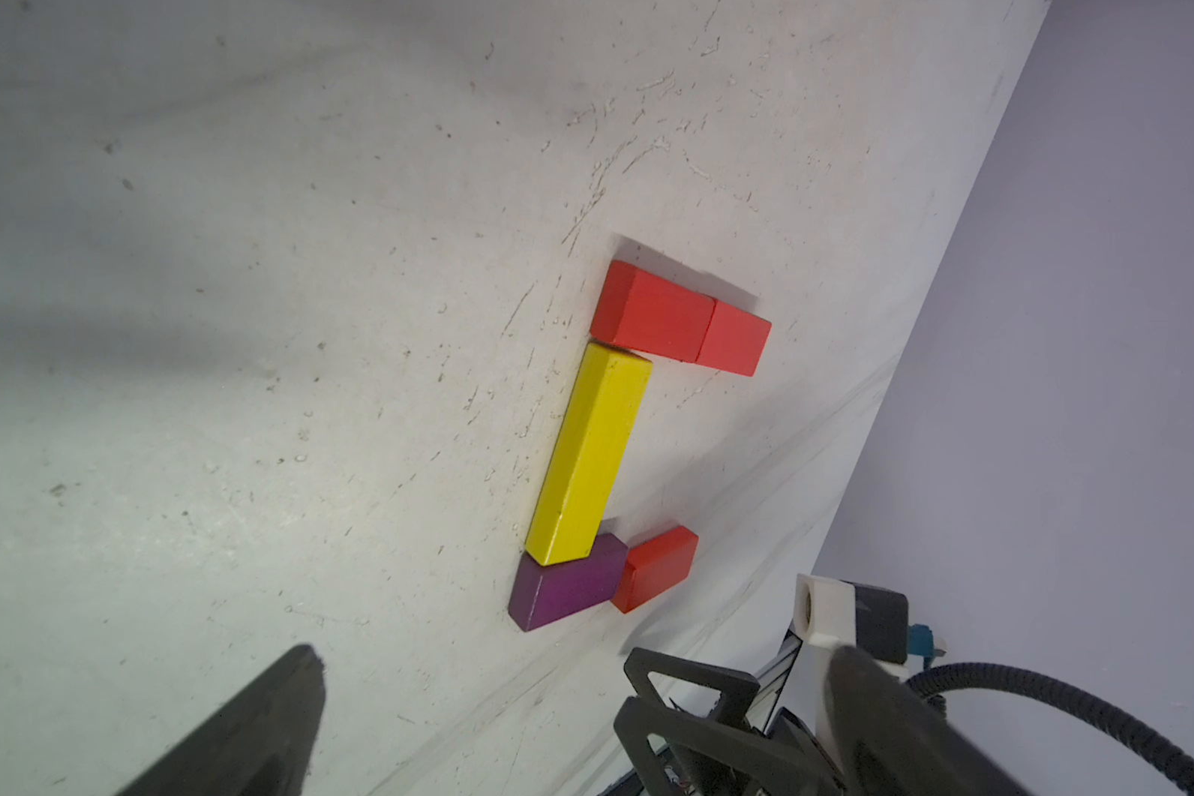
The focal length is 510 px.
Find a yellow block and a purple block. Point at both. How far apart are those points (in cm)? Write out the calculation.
Yellow block: at (614, 373), depth ≈ 20.0 cm
Purple block: at (559, 590), depth ≈ 22.4 cm
Offset across the image ≈ 9.2 cm
Depth offset = 22.4 − 20.0 = 2.4 cm
Total distance = √(offset across the image² + depth offset²) = √(9.2² + 2.4²) = 9.5 cm
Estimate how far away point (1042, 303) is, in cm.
47.3
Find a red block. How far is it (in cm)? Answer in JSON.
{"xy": [649, 317], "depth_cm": 20.0}
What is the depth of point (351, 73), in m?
0.119
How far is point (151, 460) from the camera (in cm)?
11.9
